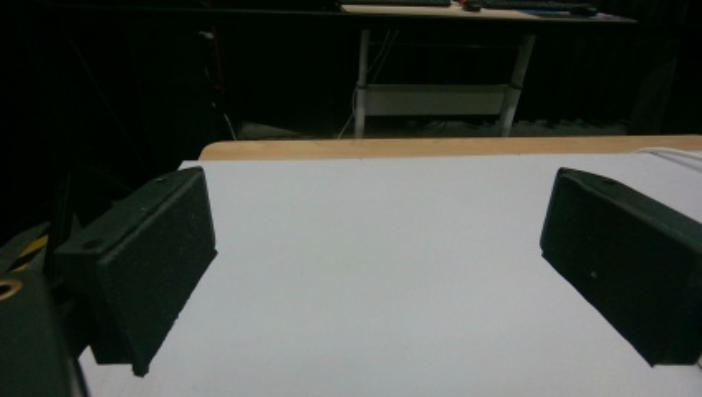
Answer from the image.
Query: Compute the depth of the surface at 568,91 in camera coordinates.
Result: about 8.3 feet
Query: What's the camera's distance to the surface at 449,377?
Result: about 0.7 feet
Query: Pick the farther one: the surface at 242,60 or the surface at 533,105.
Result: the surface at 533,105
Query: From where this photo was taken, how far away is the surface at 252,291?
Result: about 0.8 feet
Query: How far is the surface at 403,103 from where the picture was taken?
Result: about 6.1 feet
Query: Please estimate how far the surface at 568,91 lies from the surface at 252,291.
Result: about 9.6 feet
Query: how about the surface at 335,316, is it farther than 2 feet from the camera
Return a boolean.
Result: false
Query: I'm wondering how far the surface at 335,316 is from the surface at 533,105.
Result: about 9.2 feet
